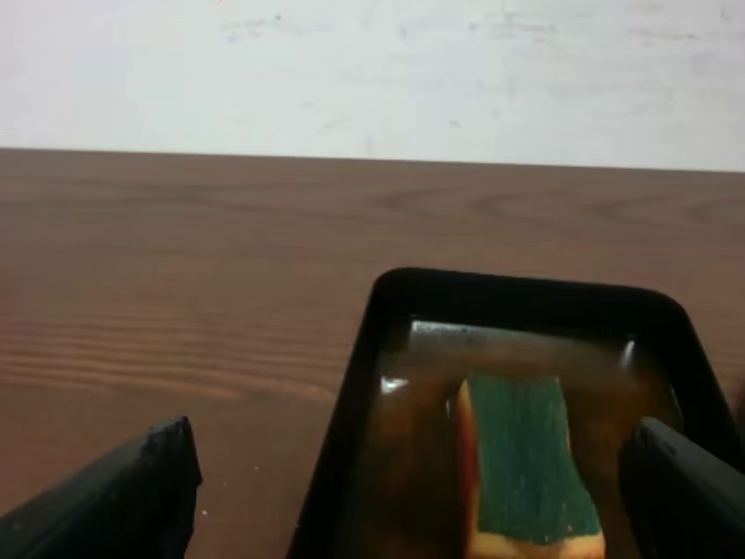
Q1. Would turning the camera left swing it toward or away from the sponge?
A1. Away from

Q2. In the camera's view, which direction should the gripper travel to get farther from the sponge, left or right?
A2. Left

